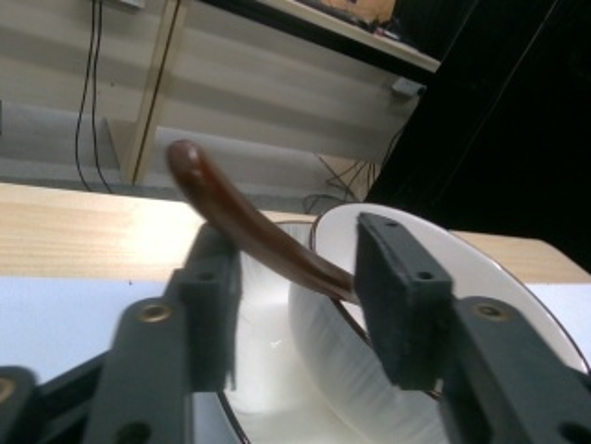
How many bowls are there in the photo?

Two bowls

Note to self: check how much farther pixel [473, 282] is from the camera than the brown spoon @ [248, 222]. Reply in plain English.

Approximately 4.6 inches.

Tell me how far into the scene the white bowl @ [331, 341] sits, measured from the camera. Reply in plain English.

5.1 inches.

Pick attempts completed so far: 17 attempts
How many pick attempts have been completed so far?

17 attempts

Kindly provide the distance between pixel [447, 394] and the brown spoon @ [248, 222]. Reply in plain English.

It comes to 2.0 inches.

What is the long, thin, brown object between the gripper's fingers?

It looks like the handle of a spoon.

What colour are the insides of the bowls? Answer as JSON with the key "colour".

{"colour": "white"}

